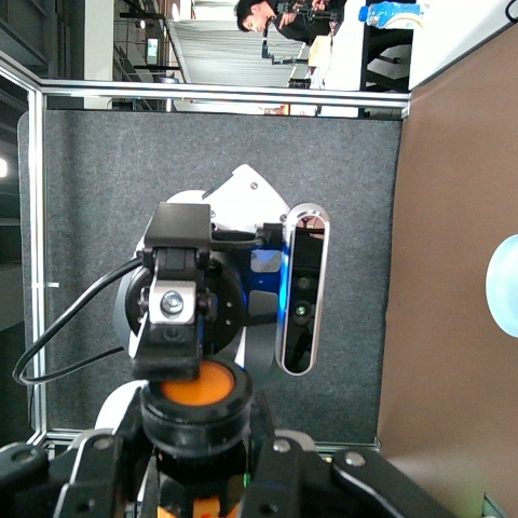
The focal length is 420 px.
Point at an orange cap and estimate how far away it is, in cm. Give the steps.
Pixel: (202, 391)
Endpoints: (172, 401), (231, 371)
Size in the image = sqrt((231 - 172)^2 + (401 - 371)^2) = 66 px
Real size ≈ 2.3 cm
Distance from the camera = focal length * real size / size in the image = 420 * 2.3 / 66 = 14.6 cm
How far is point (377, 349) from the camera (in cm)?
145.5
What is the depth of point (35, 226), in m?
1.339
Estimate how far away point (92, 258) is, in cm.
147.3
